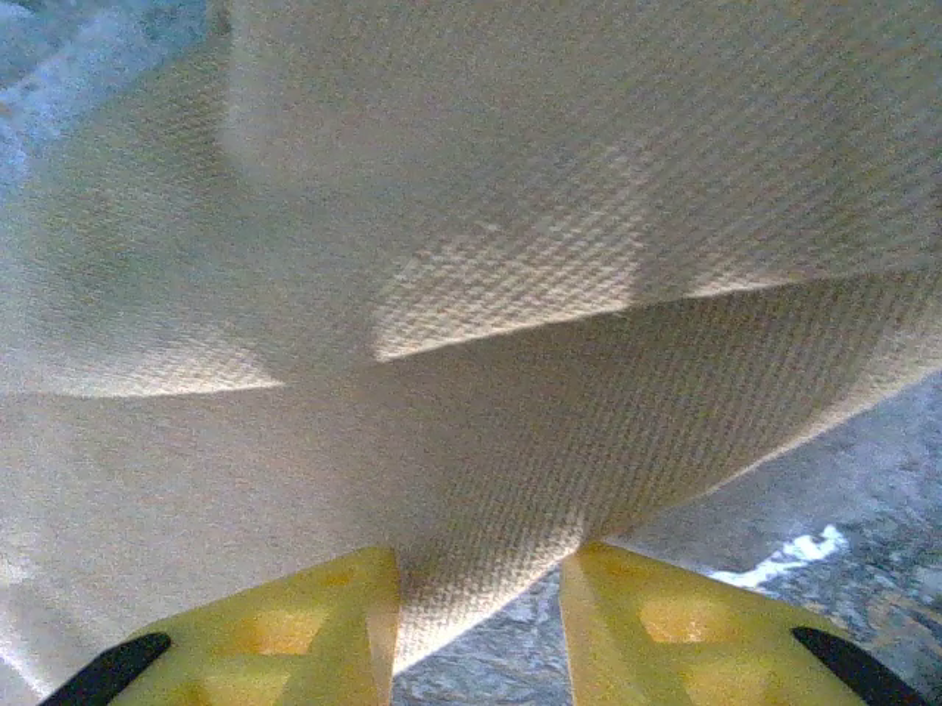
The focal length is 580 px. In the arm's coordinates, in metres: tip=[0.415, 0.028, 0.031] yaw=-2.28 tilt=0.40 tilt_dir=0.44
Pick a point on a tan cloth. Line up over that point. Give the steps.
Tan cloth: at (433, 374)
Going straight down, the gripper lands at: (487, 557)
Gap right in the picture ≈ -0.011 m
Gap up in the picture ≈ 0.030 m
Picture right, in the arm's axes = (cos(yaw), sin(yaw)) = (cos(-2.28), sin(-2.28)) = (-0.651, -0.759)
Picture up, in the arm's axes = (-sin(yaw), cos(yaw)) = (0.759, -0.651)
Move = gap right × picture right + gap up × picture up = -0.011 × (-0.651, -0.759) + 0.030 × (0.759, -0.651) = (0.030, -0.011) m
New position = tip + move = (0.415, 0.028) + (0.030, -0.011) = (0.445, 0.017) m
Length of the move = √(0.030² + (-0.011)²) = 0.032 m
Lined up before the move (within 0.02 m)? 0.032 ≥ 0.02, so no
